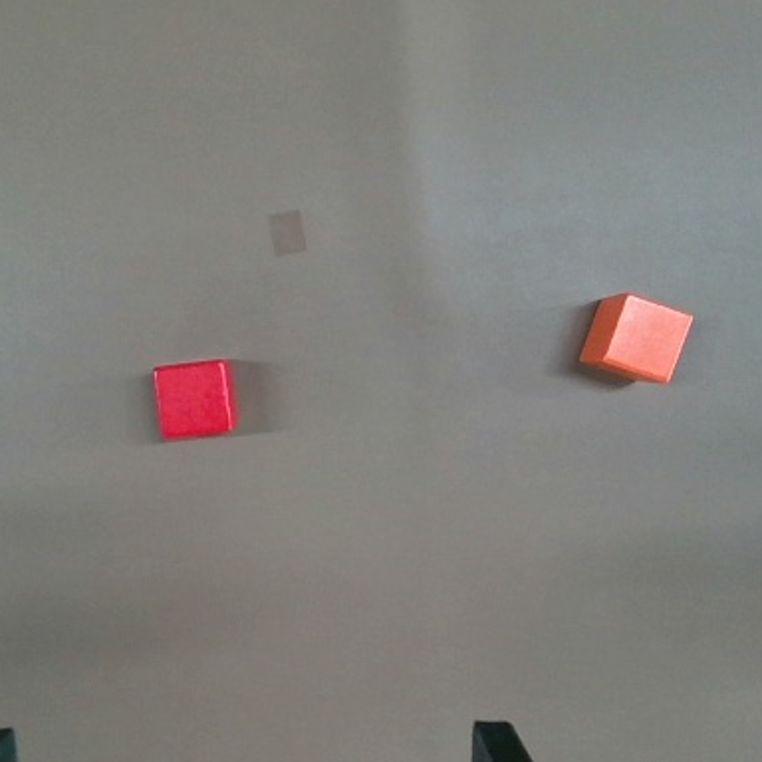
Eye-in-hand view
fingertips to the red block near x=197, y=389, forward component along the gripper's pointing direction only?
Around 14.7 in.
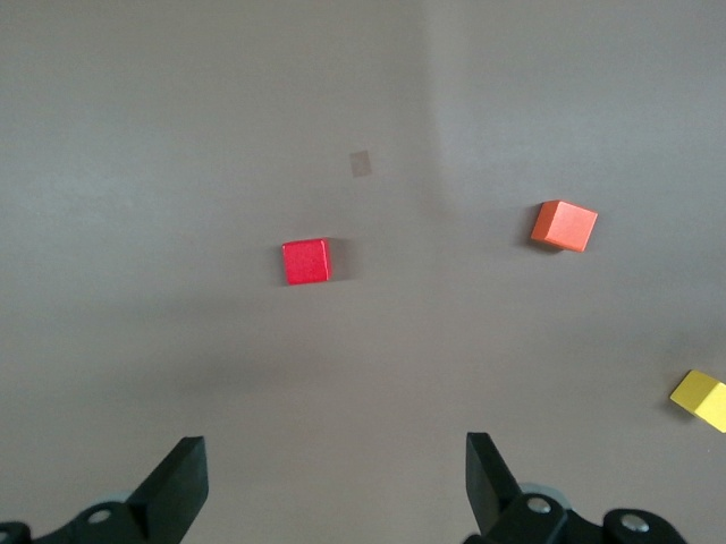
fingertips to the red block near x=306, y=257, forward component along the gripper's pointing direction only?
Around 14.2 in.
